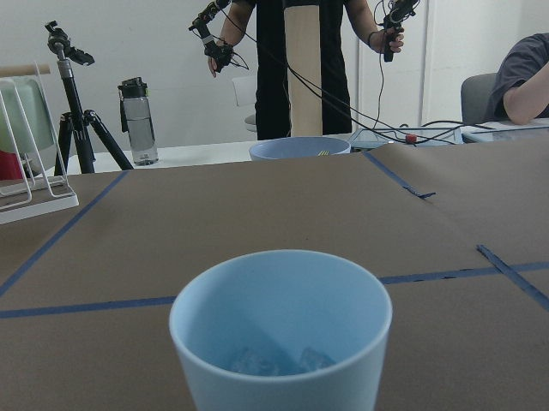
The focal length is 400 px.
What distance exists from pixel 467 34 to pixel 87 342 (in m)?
2.791

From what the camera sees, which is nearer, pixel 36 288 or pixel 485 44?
pixel 36 288

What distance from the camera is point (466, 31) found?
2.433m

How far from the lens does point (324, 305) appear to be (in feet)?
0.571

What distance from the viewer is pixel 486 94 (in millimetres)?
1703

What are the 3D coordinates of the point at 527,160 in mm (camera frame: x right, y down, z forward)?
(365, -69, 576)

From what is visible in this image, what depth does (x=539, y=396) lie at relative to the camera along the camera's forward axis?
0.199m

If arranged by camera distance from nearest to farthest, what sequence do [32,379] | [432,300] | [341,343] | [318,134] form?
1. [341,343]
2. [32,379]
3. [432,300]
4. [318,134]

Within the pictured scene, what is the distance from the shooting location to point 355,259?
0.341 m

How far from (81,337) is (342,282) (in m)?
0.195

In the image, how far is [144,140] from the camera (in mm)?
1095

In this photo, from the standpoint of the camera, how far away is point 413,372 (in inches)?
8.64

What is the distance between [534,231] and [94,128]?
2.548 feet

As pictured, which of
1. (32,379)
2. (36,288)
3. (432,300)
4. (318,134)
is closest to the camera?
(32,379)

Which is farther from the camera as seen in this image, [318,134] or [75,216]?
[318,134]

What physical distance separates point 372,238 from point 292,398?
275 mm

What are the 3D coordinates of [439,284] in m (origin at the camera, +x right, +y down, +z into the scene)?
(0.122, 0.057, 0.297)

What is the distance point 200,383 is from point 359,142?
3.342 feet

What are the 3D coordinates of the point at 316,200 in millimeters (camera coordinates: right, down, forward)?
(50, -9, 478)

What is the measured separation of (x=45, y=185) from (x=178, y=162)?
1.864 feet

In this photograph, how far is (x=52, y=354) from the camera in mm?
253

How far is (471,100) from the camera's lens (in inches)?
68.65

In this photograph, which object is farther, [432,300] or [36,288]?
[36,288]
